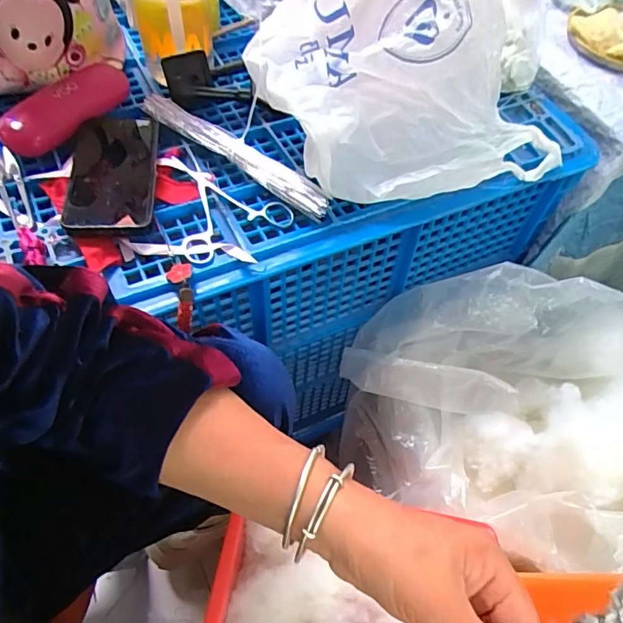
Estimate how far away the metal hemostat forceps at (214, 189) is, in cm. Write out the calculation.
Opposite edges: (160, 161), (292, 224)
Actual size ~ 14.7 cm
Size in pixels = sqrt((292 - 160)**2 + (224 - 161)**2) = 146 px
Focal length ~ 500 px
Distance = focal length * actual size / size in pixels = 500 * 14.7 / 146 = 50.3 cm
